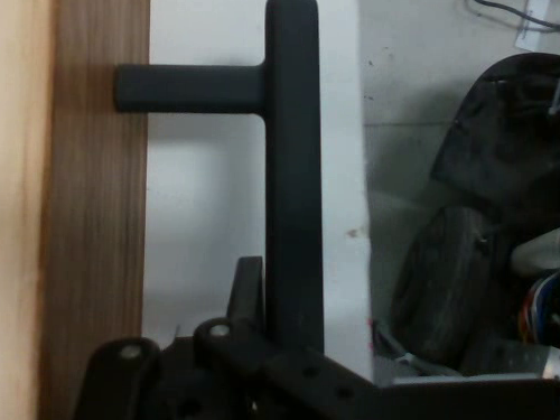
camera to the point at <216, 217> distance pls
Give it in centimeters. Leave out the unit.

24.1

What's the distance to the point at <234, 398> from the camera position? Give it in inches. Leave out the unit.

5.0

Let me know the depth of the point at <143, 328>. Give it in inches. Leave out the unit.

9.3

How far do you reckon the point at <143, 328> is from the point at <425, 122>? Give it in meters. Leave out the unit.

0.816

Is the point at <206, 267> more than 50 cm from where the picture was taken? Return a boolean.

false

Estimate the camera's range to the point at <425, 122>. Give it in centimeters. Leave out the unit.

99.0

